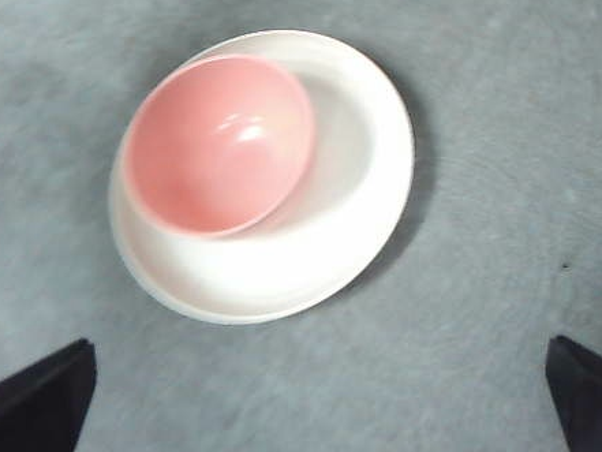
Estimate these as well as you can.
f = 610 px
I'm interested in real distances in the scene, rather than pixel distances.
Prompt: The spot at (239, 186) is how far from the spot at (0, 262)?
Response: About 19.2 cm, straight-line.

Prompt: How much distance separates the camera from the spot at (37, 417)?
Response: Roughly 10.4 cm from the viewpoint.

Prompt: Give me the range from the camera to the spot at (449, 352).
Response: Approximately 34.2 cm.

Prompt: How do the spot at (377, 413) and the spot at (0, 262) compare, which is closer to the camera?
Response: The nearer one is the spot at (377, 413).

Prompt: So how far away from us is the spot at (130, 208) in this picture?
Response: Roughly 43.6 cm.

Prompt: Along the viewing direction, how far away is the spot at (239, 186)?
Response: Roughly 40.8 cm from the viewpoint.

